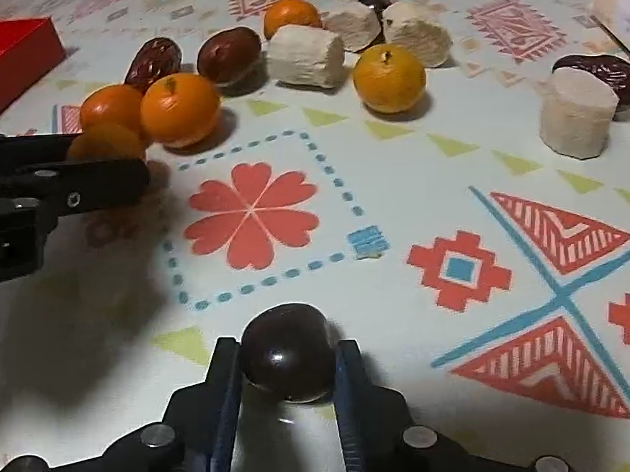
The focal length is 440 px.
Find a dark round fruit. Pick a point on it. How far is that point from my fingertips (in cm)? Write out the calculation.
Where the fingertips would meet: pixel (285, 358), depth ≈ 12.9 cm
Dark round fruit: pixel (289, 352), depth ≈ 11.3 cm
Forward = object depth - fingertip depth = 11.3 - 12.9 = -1.6 cm
Right of the fingertips ≈ 0.1 cm
Down from the fingertips ≈ -0.6 cm
Straight-line distance = √(forward² + right² + down²) = √((-1.6)² + 0.1² + (-0.6)²) = 1.7 cm
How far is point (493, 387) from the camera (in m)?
0.12
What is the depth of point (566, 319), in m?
0.13
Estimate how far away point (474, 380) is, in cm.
12.1
